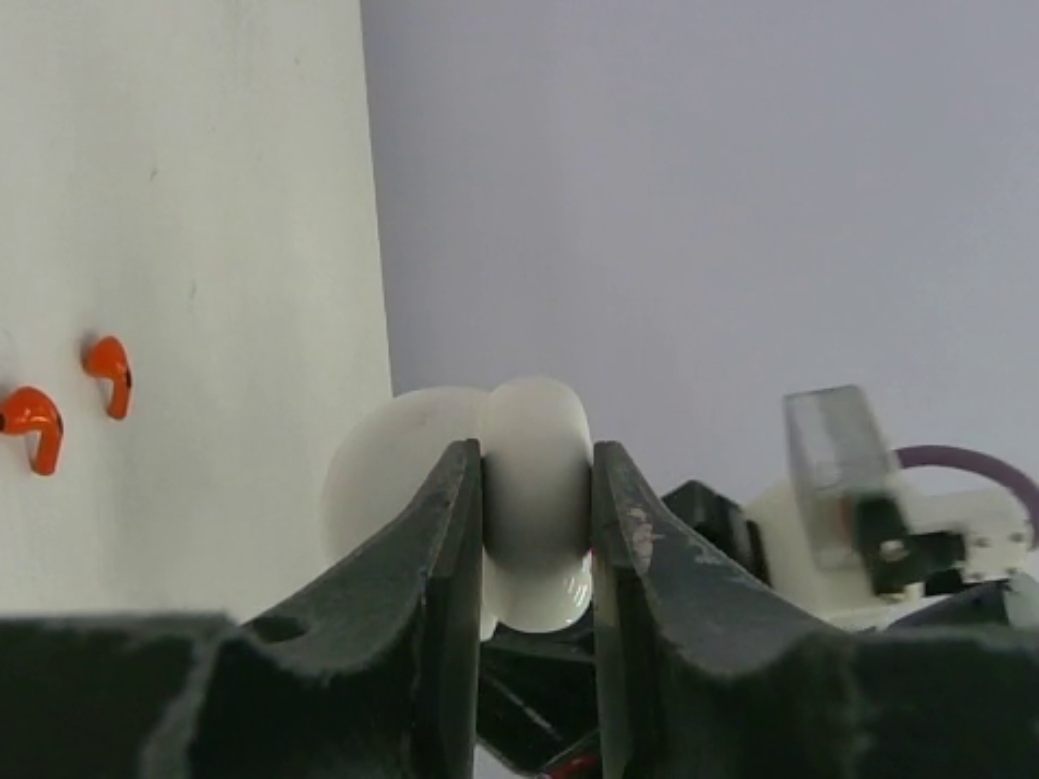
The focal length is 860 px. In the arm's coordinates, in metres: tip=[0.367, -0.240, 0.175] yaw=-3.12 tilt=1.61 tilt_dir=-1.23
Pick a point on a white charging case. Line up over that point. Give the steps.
White charging case: pixel (540, 422)
Spot straight below the gripper: left of the image
Gap right in the image ≈ -0.006 m, ignoring height (the point only appears right of the landing spot because of the viewpoint)
Gap up in the image ≈ 0.001 m
Image right, in the arm's axes = (cos(yaw), sin(yaw)) = (cos(-3.12), sin(-3.12)) = (-1.000, -0.022)
Image up, in the arm's axes = (-sin(yaw), cos(yaw)) = (0.022, -1.000)
Move = gap right × image right + gap up × image up = -0.006 × (-1.000, -0.022) + 0.001 × (0.022, -1.000) = (0.006, -0.001) m
New position = tip + move = (0.367, -0.240) + (0.006, -0.001) = (0.373, -0.241) m
Distance to move = √(0.006² + (-0.001)²) = 0.006 m
Already lined up (within 0.02 m)? 0.006 < 0.02, so yes
